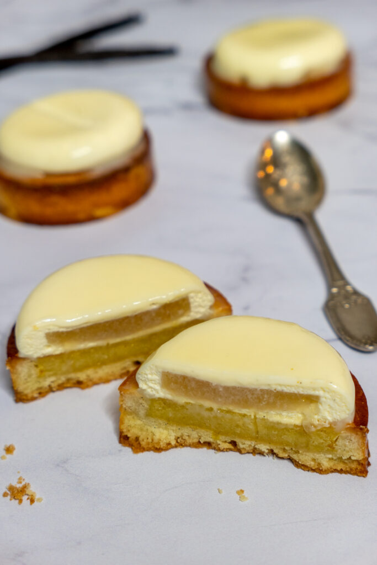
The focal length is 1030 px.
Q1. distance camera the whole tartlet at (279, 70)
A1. About 0.484 m.

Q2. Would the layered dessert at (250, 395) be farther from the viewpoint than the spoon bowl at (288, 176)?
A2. Nope.

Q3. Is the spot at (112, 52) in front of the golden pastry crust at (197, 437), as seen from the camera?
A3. Nope.

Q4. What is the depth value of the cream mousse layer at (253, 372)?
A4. About 0.326 m.

